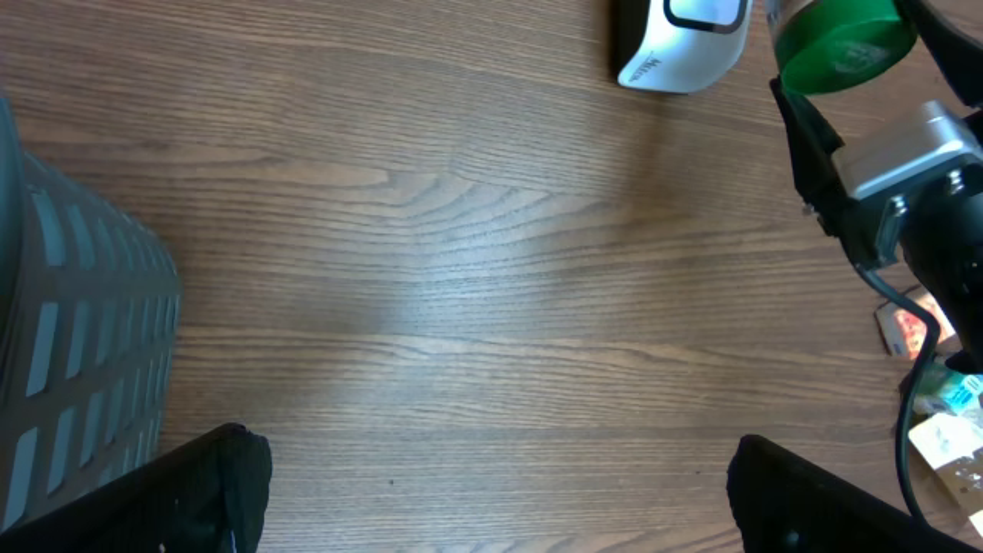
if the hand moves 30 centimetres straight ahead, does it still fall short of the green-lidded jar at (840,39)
No.

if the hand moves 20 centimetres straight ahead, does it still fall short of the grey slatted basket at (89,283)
No.

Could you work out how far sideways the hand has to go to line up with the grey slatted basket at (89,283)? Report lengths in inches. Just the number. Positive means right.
-5.6

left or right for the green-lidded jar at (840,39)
right

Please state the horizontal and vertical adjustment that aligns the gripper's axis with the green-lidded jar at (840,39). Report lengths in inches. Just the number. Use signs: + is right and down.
[7.5, -2.8]

